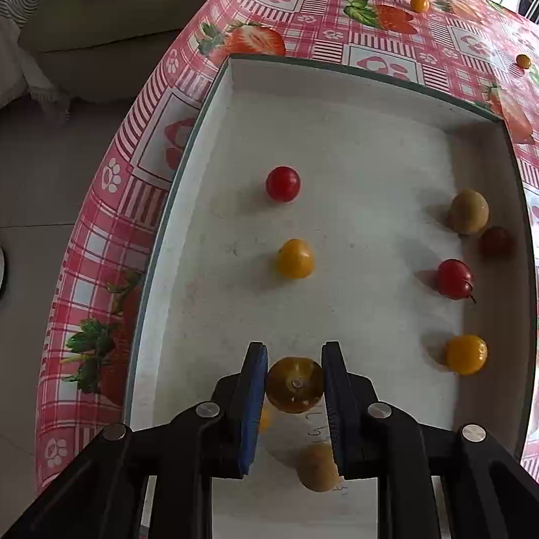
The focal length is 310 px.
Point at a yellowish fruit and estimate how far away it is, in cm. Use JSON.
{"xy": [465, 351], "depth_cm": 14.6}
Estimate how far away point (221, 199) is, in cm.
18.0
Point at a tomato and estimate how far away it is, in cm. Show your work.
Location: (281, 181)
Opposite edges: (265, 184), (300, 184)
Span in the image = 300 - 265 = 35 px
True span ≈ 1.9 cm
Distance = focal length * true span / span in the image = 310 * 1.9 / 35 = 16.8 cm
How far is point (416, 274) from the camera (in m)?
0.174
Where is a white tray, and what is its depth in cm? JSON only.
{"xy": [382, 151], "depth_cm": 19.6}
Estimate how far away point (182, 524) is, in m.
0.041
